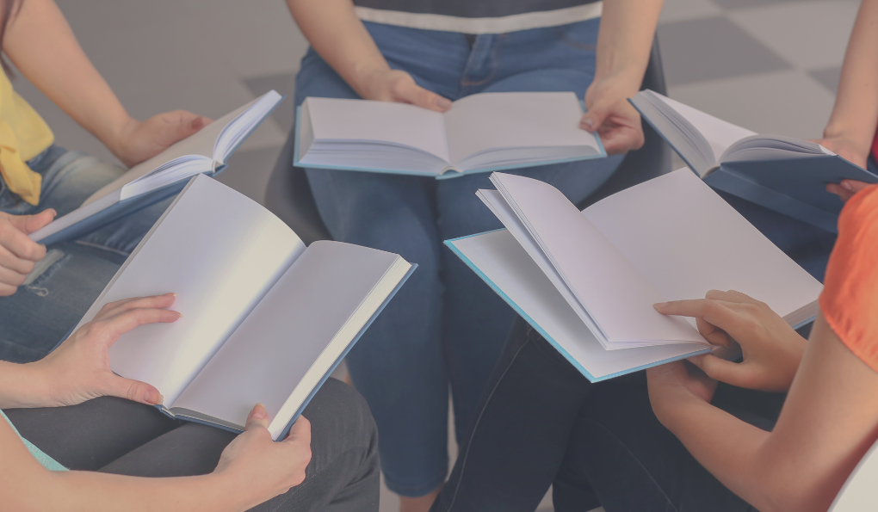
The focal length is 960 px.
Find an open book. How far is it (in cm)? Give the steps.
Pixel: (627, 266)
Edge pixels: (445, 243), (822, 287)
Apparent span = √((822 − 445)² + (287 − 243)²) = 380 px
Actual span ≈ 29.0 cm
Depth = focal length × actual span ÷ apparent span = 960 × 29.0 ÷ 380 = 73.3 cm
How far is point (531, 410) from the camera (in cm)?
80.5
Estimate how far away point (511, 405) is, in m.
0.82
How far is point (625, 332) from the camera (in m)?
0.66
